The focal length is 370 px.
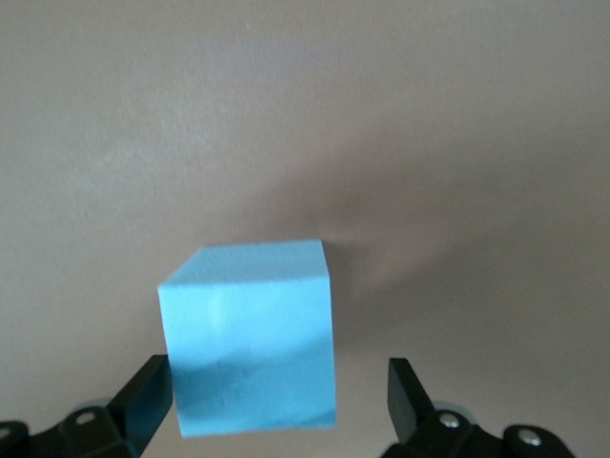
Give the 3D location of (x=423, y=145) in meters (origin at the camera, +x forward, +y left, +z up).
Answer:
(0.179, -0.057, 0.041)

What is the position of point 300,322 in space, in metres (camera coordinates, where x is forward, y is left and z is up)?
(0.123, 0.002, -0.031)

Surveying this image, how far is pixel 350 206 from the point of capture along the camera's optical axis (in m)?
0.184

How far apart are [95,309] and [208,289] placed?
107 millimetres

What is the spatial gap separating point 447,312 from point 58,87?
0.222 m

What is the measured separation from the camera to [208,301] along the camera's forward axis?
0.401ft

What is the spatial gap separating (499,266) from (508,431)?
108 millimetres

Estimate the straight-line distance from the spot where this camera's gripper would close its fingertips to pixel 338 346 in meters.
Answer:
0.043

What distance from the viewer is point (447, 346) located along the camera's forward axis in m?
0.197

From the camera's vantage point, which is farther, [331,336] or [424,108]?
[424,108]

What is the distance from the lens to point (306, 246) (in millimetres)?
175

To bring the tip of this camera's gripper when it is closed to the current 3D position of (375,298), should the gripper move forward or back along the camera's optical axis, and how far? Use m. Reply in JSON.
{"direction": "forward", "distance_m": 0.028}

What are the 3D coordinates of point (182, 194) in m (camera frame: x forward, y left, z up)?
(0.182, 0.062, 0.018)

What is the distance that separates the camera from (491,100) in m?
0.176

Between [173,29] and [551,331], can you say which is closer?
[173,29]

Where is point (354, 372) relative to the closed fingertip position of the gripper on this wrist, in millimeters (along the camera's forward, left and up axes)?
(35, -36, -17)

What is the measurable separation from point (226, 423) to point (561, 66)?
0.699 ft

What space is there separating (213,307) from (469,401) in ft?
0.528

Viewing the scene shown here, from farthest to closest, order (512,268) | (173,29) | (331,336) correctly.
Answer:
(512,268)
(173,29)
(331,336)

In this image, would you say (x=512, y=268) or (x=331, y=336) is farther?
(x=512, y=268)

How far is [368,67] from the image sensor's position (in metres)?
0.173

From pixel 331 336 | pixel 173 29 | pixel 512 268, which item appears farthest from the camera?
pixel 512 268

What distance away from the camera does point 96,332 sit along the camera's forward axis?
194 millimetres

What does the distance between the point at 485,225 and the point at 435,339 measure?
6.5 centimetres

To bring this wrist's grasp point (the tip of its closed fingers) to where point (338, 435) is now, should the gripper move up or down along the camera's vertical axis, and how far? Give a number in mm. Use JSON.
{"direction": "down", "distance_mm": 55}

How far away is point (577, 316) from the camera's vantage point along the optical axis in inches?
7.69

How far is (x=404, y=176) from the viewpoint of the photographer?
18.1 cm
